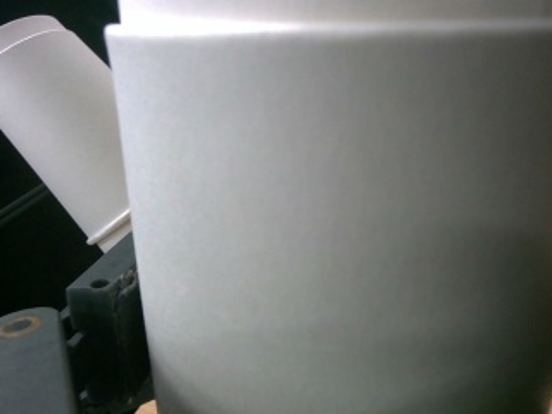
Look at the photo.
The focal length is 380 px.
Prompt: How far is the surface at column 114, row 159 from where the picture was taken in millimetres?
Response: It's 215 mm away.

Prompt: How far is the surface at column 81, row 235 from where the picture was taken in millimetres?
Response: It's 1303 mm away.

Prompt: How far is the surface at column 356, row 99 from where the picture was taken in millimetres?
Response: It's 40 mm away.

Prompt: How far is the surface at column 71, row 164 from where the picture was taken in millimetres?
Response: It's 213 mm away.

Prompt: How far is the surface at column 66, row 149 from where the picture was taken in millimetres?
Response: It's 211 mm away.

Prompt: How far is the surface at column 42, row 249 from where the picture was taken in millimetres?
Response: It's 1221 mm away.

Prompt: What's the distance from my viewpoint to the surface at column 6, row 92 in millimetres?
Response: Maybe 205 mm.

